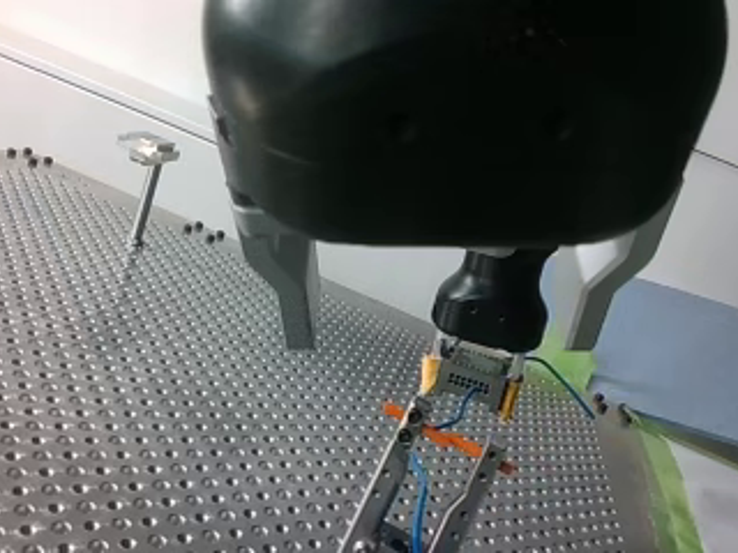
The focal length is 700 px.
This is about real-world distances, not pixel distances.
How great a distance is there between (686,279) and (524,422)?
87.4 cm

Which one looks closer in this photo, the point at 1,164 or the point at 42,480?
the point at 42,480

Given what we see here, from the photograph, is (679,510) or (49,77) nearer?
(679,510)

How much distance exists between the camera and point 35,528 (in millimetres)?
327

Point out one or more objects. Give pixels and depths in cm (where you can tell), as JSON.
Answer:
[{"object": "blue cable", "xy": [418, 508]}, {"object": "connector", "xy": [469, 372], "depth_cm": 45.0}]

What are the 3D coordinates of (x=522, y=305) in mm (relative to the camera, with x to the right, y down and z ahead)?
(93, 18, 423)

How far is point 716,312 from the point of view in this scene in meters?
1.21

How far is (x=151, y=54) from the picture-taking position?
133.6cm

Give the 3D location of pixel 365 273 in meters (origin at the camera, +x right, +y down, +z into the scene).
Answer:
(-0.006, -0.006, 1.283)

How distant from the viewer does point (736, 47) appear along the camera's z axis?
49.97 inches

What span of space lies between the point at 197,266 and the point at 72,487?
0.40 m

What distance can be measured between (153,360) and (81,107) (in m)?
1.00

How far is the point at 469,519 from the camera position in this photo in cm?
20.1

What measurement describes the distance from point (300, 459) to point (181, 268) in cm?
32.2

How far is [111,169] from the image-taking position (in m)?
1.38

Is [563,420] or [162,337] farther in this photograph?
[563,420]

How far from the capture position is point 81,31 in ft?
4.38

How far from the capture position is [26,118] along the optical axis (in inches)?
53.98
